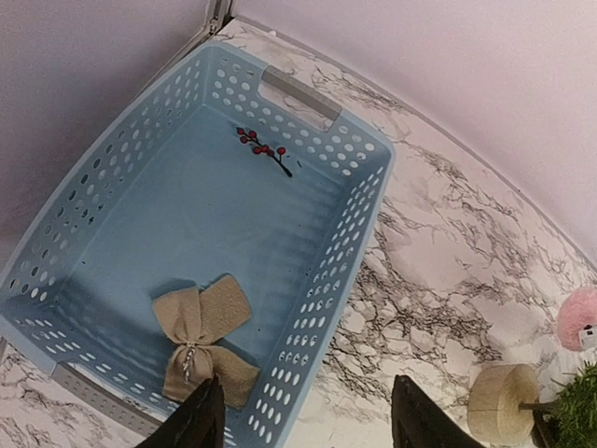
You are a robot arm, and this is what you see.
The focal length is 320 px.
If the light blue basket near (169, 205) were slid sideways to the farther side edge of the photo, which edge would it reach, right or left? Right.
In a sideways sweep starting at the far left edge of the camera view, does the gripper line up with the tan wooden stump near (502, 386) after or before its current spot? After.
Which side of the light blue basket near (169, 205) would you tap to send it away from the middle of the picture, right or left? Right.
